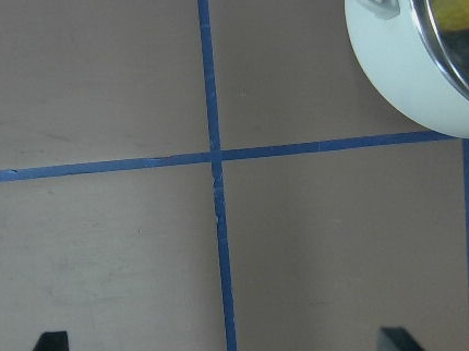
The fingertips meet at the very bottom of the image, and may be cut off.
The approach depth from the fingertips to the pot at column 418, row 83 is about 22.2 cm.
From the hand's current position, the pot at column 418, row 83 is to the right.
On the wrist cam picture, the pot at column 418, row 83 is away from where the fingers aim, vertically, by 9.1 cm up.
